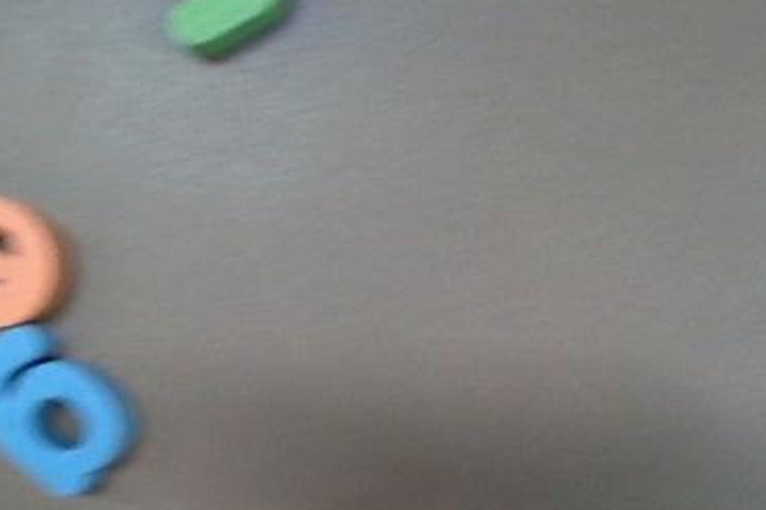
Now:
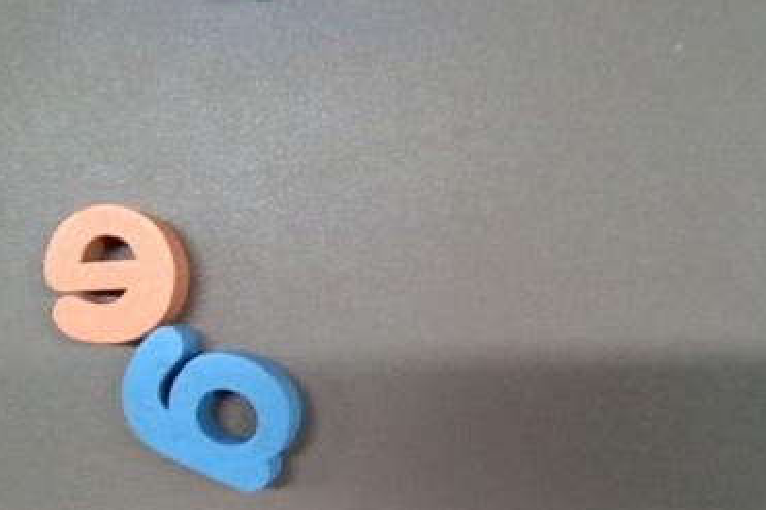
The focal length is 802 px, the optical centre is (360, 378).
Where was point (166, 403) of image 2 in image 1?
[3, 400]
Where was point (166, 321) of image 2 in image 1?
[29, 318]
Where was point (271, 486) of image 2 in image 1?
[86, 494]
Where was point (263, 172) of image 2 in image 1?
[160, 214]
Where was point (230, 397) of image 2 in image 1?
[65, 407]
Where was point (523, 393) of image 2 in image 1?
[329, 480]
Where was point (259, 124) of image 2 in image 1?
[169, 171]
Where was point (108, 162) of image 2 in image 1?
[20, 155]
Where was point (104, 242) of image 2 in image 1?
out of view
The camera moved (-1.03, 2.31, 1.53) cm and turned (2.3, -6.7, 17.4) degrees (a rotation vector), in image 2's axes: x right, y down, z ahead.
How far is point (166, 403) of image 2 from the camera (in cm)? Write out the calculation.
Same point in image 1: (3, 400)
Lens distortion: small
With the camera's turn undone = (3, 400) rotated by (-2.3, 6.7, -17.4) degrees = (134, 518)
Parallax in y = 518 - 403 = 115 px
Pixels from centre = 518 - 378 = 140 px
Depth = (focal length × move down - pixels from centre × move ahead) / parallax = (802 × 2.31 - 140 × 1.53) / 115 = (1852.62 - 214.2) / 115 = 1638.42 / 115 = 14.2 cm
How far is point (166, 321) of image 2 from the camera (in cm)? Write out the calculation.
Same point in image 1: (29, 318)
Lens distortion: small
With the camera's turn undone = (29, 318) rotated by (-2.3, 6.7, -17.4) degrees = (135, 435)
Parallax in y = 435 - 321 = 114 px
Pixels from centre = 435 - 378 = 57 px
Depth = (focal length × move down - pixels from centre × move ahead) / parallax = (802 × 2.31 - 57 × 1.53) / 114 = (1852.62 - 87.21) / 114 = 1765.41 / 114 = 15.5 cm
